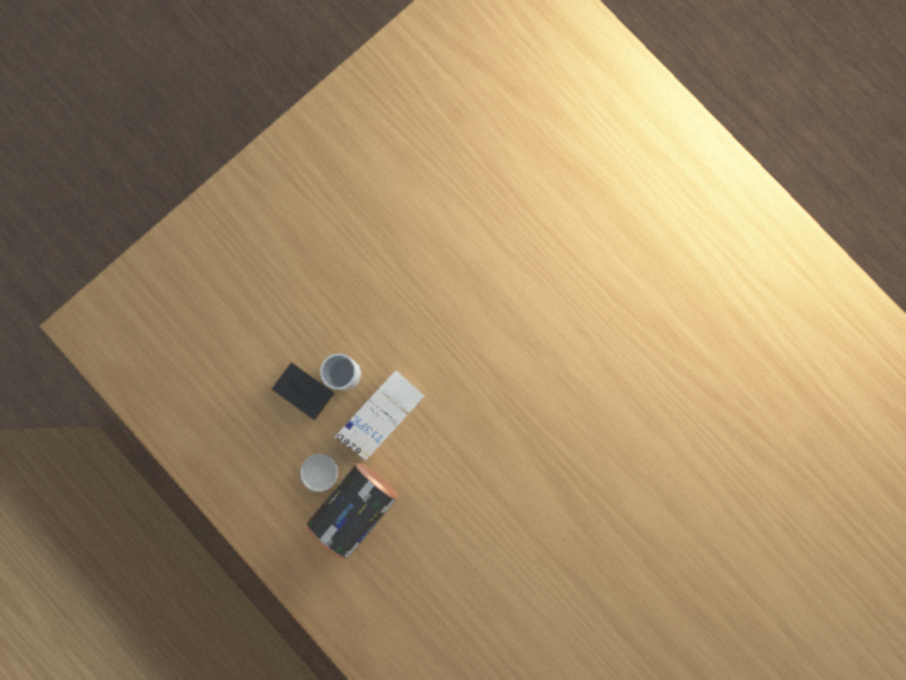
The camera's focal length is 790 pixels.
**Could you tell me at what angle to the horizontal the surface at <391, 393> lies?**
45°

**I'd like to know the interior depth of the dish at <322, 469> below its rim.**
7 millimeters

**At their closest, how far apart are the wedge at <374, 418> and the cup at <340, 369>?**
31 millimeters

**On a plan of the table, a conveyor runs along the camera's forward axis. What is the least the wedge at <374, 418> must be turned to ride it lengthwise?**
39°

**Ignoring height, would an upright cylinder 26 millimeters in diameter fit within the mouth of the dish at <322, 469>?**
Yes

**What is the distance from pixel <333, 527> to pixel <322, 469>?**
104 millimeters

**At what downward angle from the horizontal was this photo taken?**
84°

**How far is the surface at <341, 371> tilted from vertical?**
89°

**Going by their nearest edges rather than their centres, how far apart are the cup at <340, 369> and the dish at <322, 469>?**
93 millimeters

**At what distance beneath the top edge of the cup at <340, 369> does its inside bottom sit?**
65 millimeters

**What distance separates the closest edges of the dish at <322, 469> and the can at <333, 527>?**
15 millimeters

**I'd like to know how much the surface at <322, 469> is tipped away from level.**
0°

